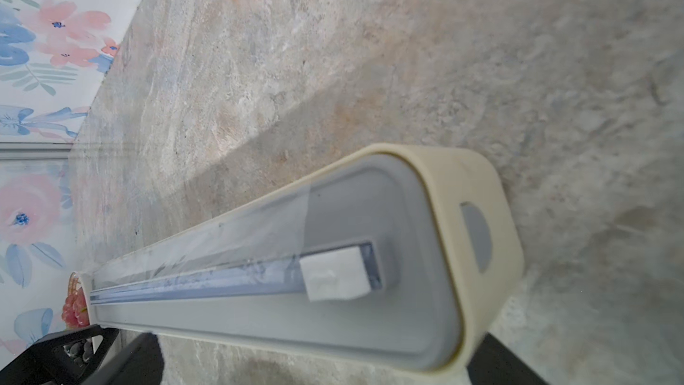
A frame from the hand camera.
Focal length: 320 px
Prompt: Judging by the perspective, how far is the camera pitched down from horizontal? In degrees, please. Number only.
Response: 50

